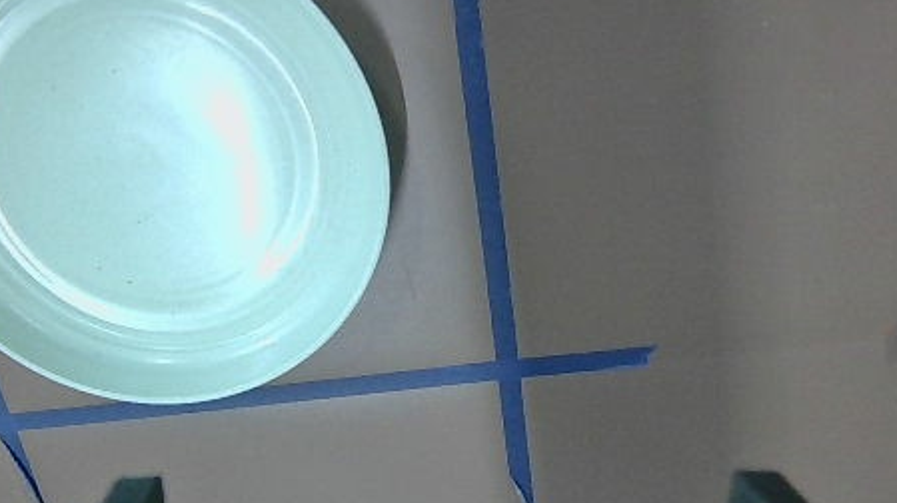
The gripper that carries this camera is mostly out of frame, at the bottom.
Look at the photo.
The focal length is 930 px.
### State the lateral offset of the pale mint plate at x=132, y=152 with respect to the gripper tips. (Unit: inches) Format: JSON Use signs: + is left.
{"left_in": 4.5}

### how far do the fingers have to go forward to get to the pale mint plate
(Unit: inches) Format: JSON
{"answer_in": 8.7}

